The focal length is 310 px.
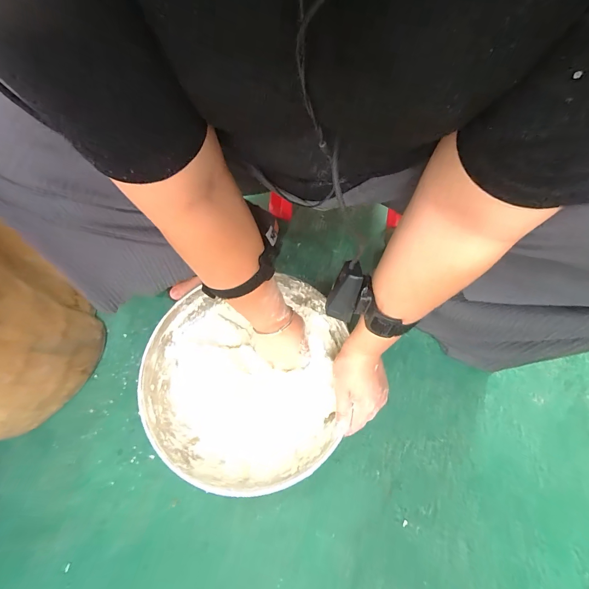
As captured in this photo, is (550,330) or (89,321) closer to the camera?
(550,330)

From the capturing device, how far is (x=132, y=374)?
539mm

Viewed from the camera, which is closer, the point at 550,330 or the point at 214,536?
the point at 550,330

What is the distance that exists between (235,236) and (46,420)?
47.8cm

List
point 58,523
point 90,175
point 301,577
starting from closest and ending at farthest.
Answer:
point 90,175 < point 301,577 < point 58,523

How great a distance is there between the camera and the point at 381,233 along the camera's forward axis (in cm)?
61.1

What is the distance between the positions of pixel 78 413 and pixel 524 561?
0.678m

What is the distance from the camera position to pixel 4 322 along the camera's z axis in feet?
1.276

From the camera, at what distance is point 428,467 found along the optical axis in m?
0.453

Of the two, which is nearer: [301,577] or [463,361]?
[301,577]

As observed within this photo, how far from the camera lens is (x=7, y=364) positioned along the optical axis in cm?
40.3

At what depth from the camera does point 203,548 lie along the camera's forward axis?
0.434 metres

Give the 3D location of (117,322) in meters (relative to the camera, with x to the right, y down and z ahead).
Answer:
(-0.332, 0.052, 0.583)

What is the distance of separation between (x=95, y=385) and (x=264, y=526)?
1.167ft

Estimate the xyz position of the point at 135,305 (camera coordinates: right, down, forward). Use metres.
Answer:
(-0.304, 0.020, 0.596)

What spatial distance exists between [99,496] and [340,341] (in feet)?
1.428

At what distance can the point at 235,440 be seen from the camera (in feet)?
1.578

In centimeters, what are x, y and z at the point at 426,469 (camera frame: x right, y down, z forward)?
(19.1, 25.4, 45.2)

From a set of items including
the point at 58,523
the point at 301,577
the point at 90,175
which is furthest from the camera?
the point at 58,523

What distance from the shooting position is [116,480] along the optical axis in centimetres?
47.6

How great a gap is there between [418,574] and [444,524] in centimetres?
7.0

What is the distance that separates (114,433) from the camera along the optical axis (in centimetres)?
50.3

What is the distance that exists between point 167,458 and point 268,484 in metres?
0.137
